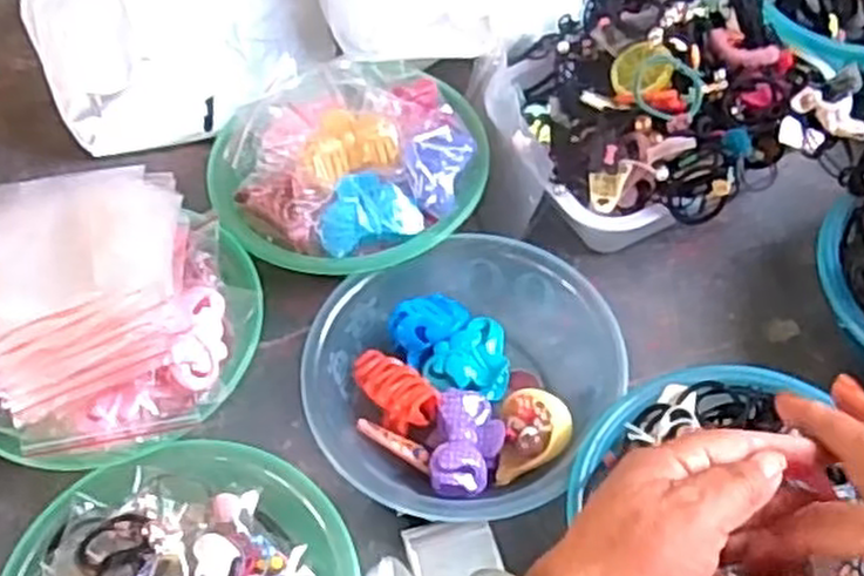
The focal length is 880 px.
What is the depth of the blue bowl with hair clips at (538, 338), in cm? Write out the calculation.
Opposite edges: (300, 377), (630, 377)
True size ~ 26.1 cm
Size in pixels = 630 - 300 = 330 px
Depth = focal length * true size / size in pixels = 880 * 26.1 / 330 = 69.6 cm
